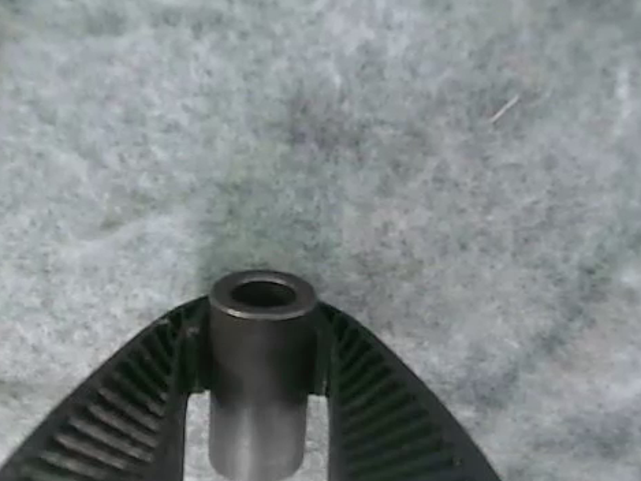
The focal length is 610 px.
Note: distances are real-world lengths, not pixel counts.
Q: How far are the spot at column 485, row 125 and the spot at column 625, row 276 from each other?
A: 1.6 inches
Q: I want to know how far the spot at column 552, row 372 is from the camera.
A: 5.0 inches
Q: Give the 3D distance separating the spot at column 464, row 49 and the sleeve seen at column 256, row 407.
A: 2.8 inches
